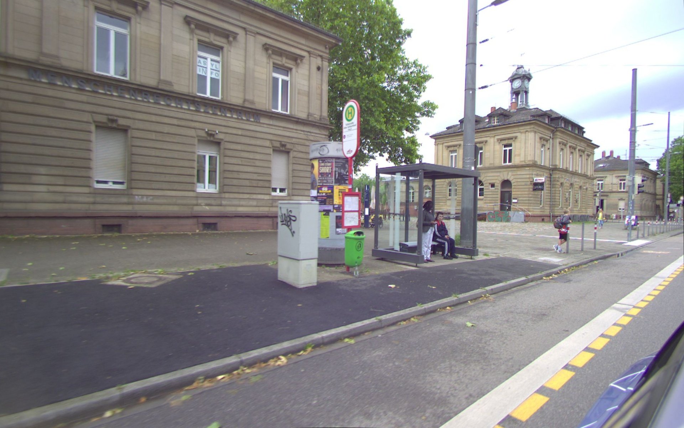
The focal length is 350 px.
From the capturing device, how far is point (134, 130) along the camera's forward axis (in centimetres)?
1294

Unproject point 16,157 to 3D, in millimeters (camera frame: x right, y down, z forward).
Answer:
(-9913, -1553, 10932)

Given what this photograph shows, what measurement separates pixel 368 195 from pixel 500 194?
894 inches

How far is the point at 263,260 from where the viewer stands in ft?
28.9

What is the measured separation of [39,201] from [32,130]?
2.15m

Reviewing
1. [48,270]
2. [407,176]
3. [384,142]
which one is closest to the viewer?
[48,270]

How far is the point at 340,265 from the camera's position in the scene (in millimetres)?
8140

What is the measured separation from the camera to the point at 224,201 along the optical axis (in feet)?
49.6

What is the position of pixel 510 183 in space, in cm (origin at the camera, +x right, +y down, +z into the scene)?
(1886, -275, 3847)

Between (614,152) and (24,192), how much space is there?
305 feet

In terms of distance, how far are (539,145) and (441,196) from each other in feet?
39.4

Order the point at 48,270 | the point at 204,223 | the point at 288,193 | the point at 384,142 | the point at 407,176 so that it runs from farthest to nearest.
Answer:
the point at 384,142 > the point at 288,193 > the point at 204,223 > the point at 407,176 > the point at 48,270

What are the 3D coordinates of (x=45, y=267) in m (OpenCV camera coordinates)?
(-5.82, 1.11, 7.04)

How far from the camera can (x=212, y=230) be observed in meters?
14.8

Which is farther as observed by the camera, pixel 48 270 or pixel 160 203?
pixel 160 203

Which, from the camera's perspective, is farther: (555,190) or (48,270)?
(555,190)

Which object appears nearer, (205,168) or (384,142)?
(205,168)

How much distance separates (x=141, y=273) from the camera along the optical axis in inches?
274

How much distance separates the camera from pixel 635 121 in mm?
30540

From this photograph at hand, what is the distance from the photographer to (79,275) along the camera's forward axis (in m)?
6.47

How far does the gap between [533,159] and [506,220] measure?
6.58 m

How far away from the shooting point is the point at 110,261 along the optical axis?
784 cm

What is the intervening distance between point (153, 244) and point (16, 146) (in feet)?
17.4
